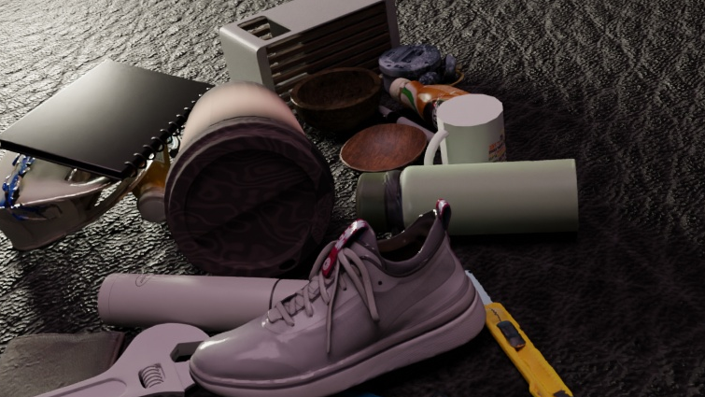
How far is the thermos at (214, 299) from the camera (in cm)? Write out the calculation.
Edge pixels: (102, 282), (299, 290)
Physical size across the line of sight ≈ 19.1 cm
Size in the image = √((299 - 102)² + (290 - 282)²) = 197 px
Focal length ≈ 860 px
Depth = focal length × physical size / size in the image = 860 × 19.1 / 197 = 83.4 cm
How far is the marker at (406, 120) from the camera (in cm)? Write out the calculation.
Edge pixels: (380, 106), (434, 134)
Physical size across the line of sight ≈ 7.9 cm
Size in the image = √((434 - 380)² + (134 - 106)²) = 61 px
Depth = focal length × physical size / size in the image = 860 × 7.9 / 61 = 111.4 cm
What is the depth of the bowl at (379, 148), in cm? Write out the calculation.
Edge pixels: (339, 150), (428, 140)
Physical size across the line of sight ≈ 11.0 cm
Size in the image = √((428 - 339)² + (150 - 140)²) = 90 px
Depth = focal length × physical size / size in the image = 860 × 11.0 / 90 = 105.1 cm
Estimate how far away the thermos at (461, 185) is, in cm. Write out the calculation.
Edge pixels: (355, 205), (577, 195)
Physical size across the line of sight ≈ 23.3 cm
Size in the image = √((577 - 355)² + (205 - 195)²) = 222 px
Depth = focal length × physical size / size in the image = 860 × 23.3 / 222 = 90.3 cm
